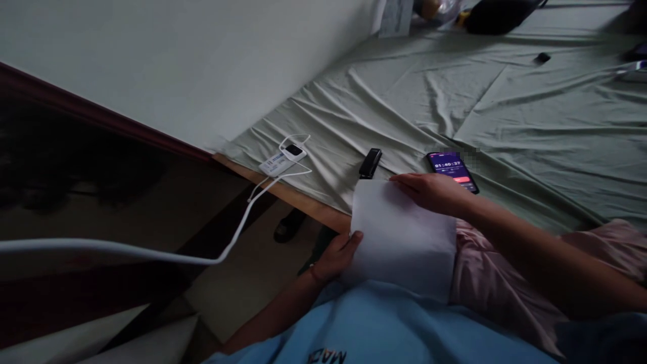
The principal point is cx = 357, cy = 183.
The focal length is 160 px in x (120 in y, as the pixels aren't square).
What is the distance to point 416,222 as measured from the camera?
0.316 metres

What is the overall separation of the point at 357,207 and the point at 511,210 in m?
0.338

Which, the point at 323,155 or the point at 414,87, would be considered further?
the point at 414,87

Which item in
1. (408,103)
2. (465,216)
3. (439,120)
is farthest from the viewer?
(408,103)

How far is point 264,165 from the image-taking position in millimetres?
492

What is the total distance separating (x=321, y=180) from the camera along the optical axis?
0.467 meters

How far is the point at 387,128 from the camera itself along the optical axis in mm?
508

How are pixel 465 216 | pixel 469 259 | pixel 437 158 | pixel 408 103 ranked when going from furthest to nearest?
pixel 408 103 → pixel 437 158 → pixel 469 259 → pixel 465 216

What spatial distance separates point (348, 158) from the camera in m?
0.482

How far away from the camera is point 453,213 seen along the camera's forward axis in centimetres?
23.0

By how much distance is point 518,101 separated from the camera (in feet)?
1.546

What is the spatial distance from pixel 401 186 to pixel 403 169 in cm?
17.0

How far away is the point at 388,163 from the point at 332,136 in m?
0.233

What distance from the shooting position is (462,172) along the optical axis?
0.403m

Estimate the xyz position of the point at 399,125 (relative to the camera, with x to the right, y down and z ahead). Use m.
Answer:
(0.136, -0.248, 0.507)

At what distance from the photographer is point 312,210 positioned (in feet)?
1.389

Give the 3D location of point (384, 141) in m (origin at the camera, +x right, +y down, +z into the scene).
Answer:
(0.083, -0.171, 0.483)

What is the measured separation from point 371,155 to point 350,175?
0.305ft

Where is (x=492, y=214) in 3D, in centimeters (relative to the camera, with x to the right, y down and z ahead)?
(18.0, 5.3, 21.0)

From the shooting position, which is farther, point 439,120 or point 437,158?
point 439,120

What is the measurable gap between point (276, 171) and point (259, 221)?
2.361 feet

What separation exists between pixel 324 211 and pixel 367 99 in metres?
0.556
